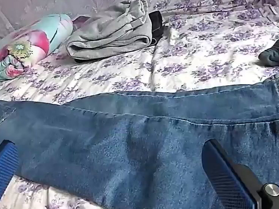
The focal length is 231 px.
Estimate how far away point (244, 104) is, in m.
0.253
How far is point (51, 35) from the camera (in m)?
0.897
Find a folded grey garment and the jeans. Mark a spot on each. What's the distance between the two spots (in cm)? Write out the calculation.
Folded grey garment: at (112, 36), depth ≈ 62.3 cm
Jeans: at (127, 144), depth ≈ 26.9 cm
Gap in the image plane ≈ 19.4 cm
Depth gap = 62.3 - 26.9 = 35.4 cm
Distance = √(gap in the image plane² + depth gap²) = √(19.4² + 35.4²) = 40.4 cm
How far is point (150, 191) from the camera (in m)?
0.198
